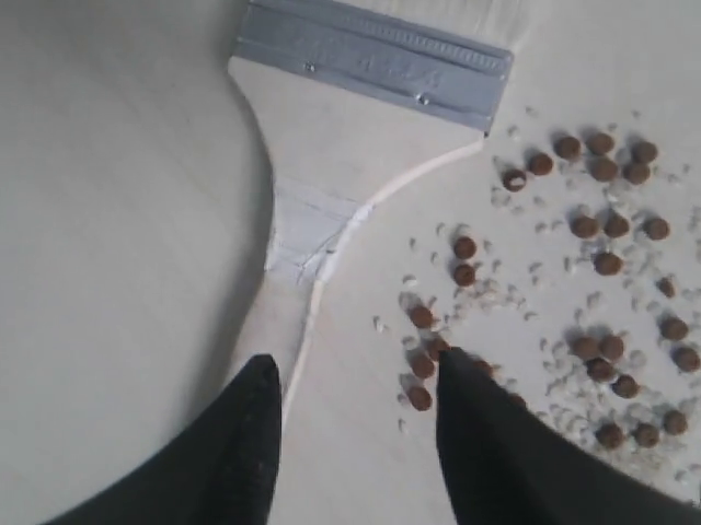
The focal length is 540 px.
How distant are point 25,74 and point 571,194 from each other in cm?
20.7

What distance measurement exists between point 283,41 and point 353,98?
0.032 metres

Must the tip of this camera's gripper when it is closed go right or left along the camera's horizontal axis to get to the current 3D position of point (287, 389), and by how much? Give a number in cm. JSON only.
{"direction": "left", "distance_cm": 2.3}

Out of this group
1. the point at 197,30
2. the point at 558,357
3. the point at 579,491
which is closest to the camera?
the point at 579,491

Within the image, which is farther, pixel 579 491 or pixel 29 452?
pixel 29 452

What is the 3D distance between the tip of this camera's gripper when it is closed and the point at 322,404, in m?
0.075

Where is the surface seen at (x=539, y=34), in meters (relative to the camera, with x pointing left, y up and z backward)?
(-0.067, 0.073, -0.191)

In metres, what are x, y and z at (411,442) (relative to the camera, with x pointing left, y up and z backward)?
(-0.022, -0.069, -0.187)

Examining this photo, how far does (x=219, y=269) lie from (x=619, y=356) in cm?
14.0

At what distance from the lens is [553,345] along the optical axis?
0.601ft

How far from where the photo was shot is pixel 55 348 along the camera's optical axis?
7.96 inches

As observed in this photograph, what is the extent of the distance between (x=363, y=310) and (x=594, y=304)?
0.255 ft

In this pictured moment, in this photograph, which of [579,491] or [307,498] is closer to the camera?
[579,491]

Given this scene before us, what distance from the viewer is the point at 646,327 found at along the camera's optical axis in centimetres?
18.1

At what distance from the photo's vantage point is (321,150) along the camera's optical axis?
0.604ft

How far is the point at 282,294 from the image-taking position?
7.23 inches

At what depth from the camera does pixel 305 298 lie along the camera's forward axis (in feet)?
0.600

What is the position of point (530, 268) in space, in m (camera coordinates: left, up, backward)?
(-0.062, -0.009, -0.185)

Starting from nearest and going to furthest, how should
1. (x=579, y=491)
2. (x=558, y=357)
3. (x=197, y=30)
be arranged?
(x=579, y=491), (x=558, y=357), (x=197, y=30)

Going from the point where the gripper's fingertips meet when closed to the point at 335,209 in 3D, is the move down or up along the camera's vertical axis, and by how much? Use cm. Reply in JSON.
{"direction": "up", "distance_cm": 4.4}

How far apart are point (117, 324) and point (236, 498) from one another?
4.98 inches

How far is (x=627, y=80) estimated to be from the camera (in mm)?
187

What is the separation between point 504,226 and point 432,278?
1.20 inches

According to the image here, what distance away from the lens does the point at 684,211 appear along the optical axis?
0.597 ft

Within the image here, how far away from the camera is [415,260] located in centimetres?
18.9

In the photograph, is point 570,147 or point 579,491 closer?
point 579,491

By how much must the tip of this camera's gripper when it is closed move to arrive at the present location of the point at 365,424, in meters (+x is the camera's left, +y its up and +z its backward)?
(-0.004, -0.030, -0.068)
